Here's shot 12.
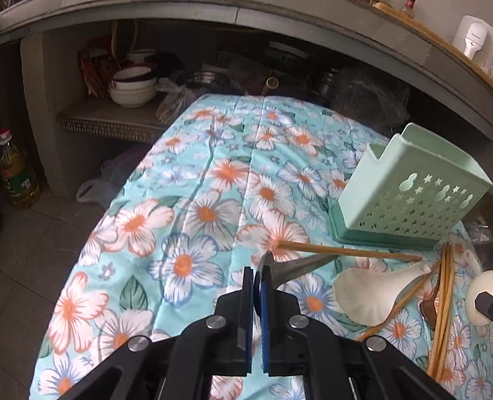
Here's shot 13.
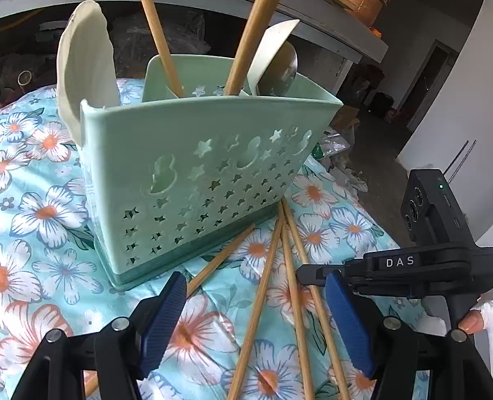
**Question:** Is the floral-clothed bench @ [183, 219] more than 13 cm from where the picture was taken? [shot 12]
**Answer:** Yes.

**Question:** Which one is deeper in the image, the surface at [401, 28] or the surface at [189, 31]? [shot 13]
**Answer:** The surface at [401, 28] is farther.

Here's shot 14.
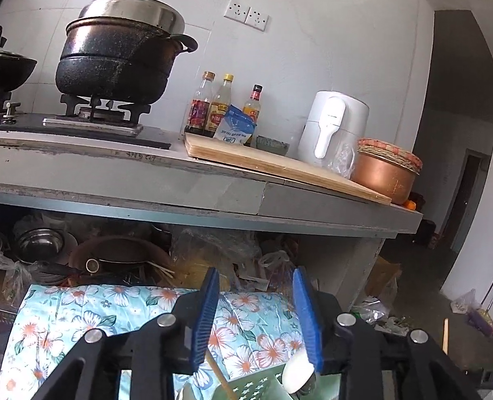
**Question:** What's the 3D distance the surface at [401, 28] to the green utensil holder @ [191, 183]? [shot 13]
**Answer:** I'd say 519.0 cm.

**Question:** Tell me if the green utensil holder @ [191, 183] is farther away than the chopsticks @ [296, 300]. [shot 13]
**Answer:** No.

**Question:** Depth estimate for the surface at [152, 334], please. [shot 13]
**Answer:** Roughly 7.2 cm from the viewpoint.

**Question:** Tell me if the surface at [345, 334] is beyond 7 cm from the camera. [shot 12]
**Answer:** Yes.

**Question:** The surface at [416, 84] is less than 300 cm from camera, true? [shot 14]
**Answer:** Yes.

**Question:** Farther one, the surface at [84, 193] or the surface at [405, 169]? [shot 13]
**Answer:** The farther one is the surface at [405, 169].

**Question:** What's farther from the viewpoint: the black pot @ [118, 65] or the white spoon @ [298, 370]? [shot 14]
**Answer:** The black pot is further away.

